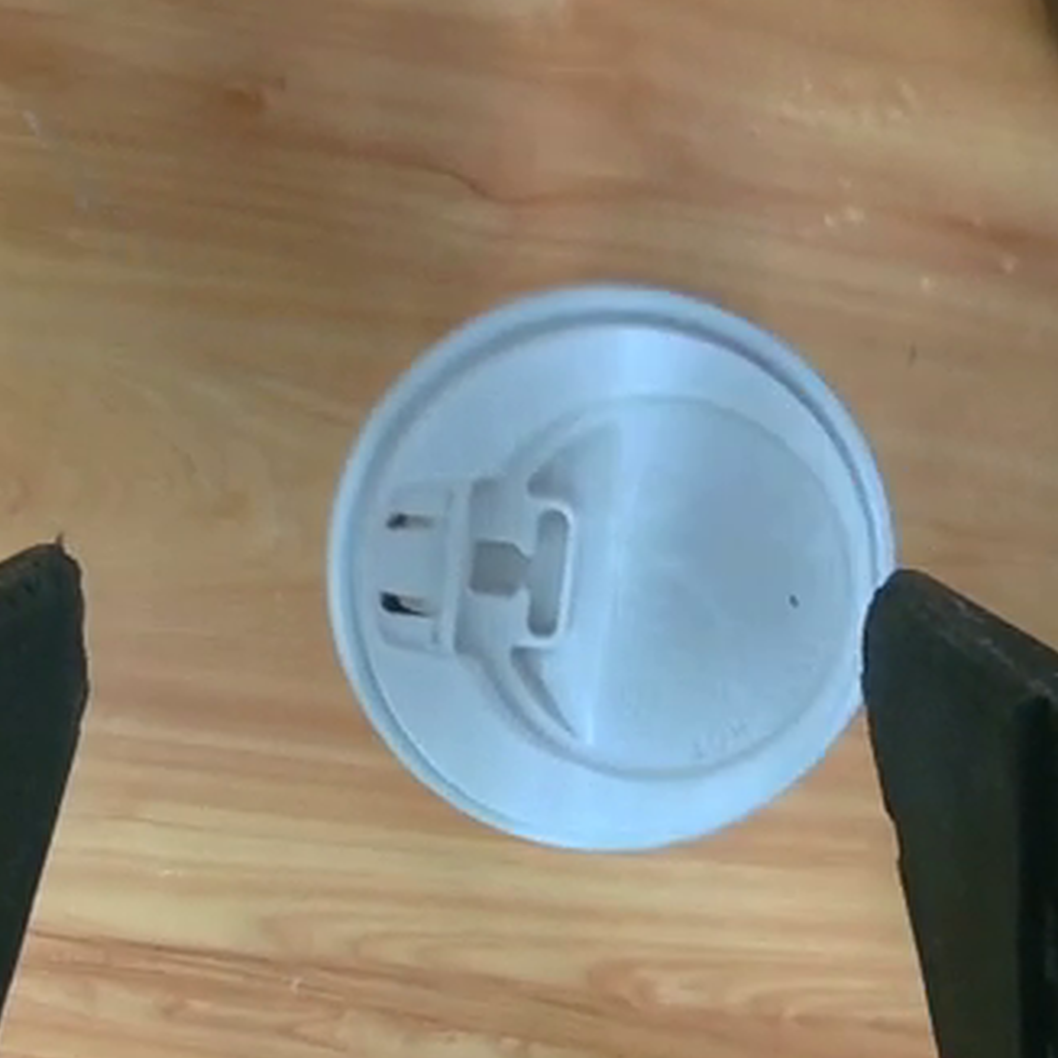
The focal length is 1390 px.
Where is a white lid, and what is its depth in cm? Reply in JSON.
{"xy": [613, 516], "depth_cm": 21.0}
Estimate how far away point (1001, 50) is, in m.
0.310
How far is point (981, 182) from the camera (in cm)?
31.1
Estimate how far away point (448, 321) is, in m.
0.311
